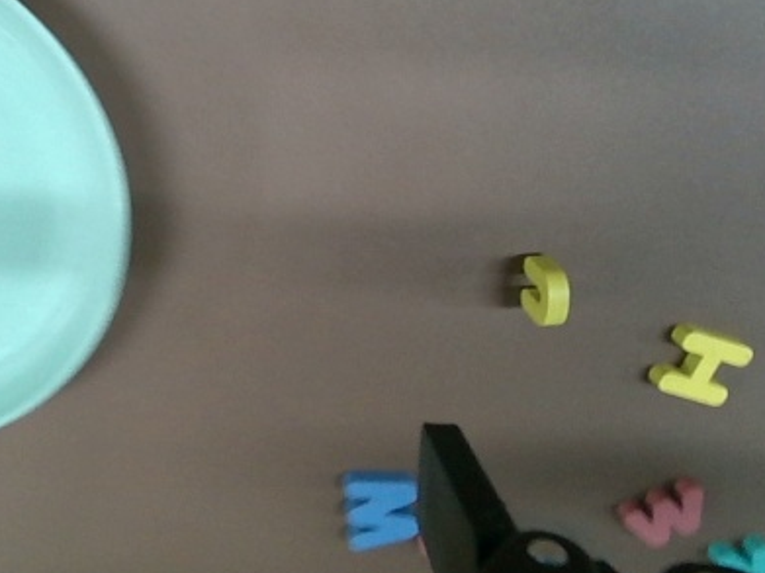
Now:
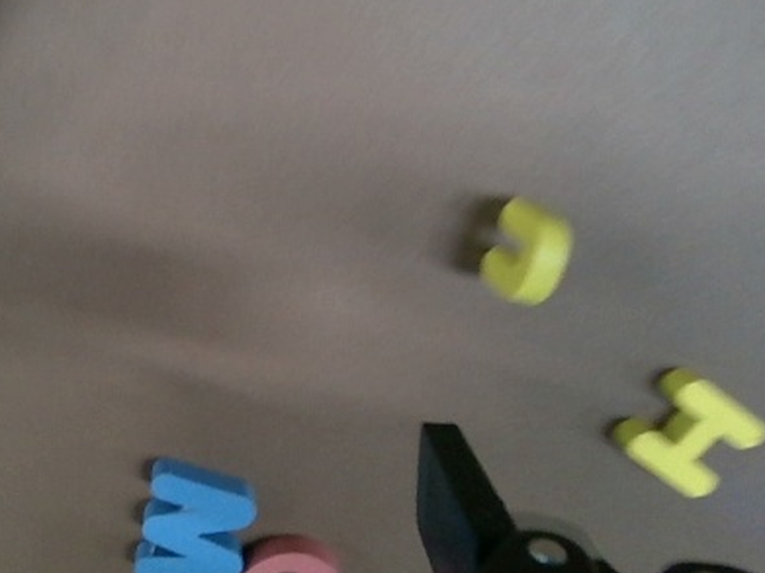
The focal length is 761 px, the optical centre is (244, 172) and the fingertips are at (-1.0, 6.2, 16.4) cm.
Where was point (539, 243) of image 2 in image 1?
[548, 287]
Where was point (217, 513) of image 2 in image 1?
[393, 497]
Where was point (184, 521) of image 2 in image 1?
[373, 507]
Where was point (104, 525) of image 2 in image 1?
[322, 521]
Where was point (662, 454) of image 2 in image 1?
[685, 383]
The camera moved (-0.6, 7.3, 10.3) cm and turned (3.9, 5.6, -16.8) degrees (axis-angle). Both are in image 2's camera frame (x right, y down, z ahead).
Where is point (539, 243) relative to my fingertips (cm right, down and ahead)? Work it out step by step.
Same point in image 1: (548, 287)
Lens distortion: small
Without the rotation = (548, 287) rotated by (-3.9, -5.6, 16.8) degrees = (418, 407)
Shift in y = 407 - 243 = 164 px
Pixels from centre = 407 - 172 = 235 px
Depth = (focal length * move down - pixels from centre * move ahead) / shift = (761 * 7.3 - 235 * 10.3) / 164 = (5555.3 - 2420.5) / 164 = 3134.8 / 164 = 19.1 cm
Right of the camera = (x - centre x) * depth / focal length = (539 - 244) * 19.1 / 761 = 7.4 cm
Down from the camera = (y - centre y) * depth / focal length = (243 - 172) * 19.1 / 761 = 1.8 cm
From the fingertips = (right, down, depth) - fingertips = (7.4, 1.8, 19.1) - (-1.0, 6.2, 16.4) = (8.4, -4.4, 2.7) cm
If I closed now, would that point be between the fingertips? no
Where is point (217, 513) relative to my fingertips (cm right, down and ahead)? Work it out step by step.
Same point in image 1: (393, 497)
Lens distortion: small
Without the rotation = (393, 497) rotated by (-3.9, -5.6, 16.8) degrees = (212, 576)
Shift in y = 576 - 513 = 63 px
Pixels from centre = 576 - 172 = 404 px
Depth = (focal length * move down - pixels from centre * move ahead) / shift = (761 * 7.3 - 404 * 10.3) / 63 = (5555.3 - 4161.2) / 63 = 1394.1 / 63 = 22.1 cm
Right of the camera = (x - centre x) * depth / focal length = (217 - 244) * 22.1 / 761 = -0.8 cm
Down from the camera = (y - centre y) * depth / focal length = (513 - 172) * 22.1 / 761 = 9.9 cm
From the fingertips = (right, down, depth) - fingertips = (-0.8, 9.9, 22.1) - (-1.0, 6.2, 16.4) = (0.2, 3.7, 5.7) cm
If I closed now, would that point be between the fingertips? no
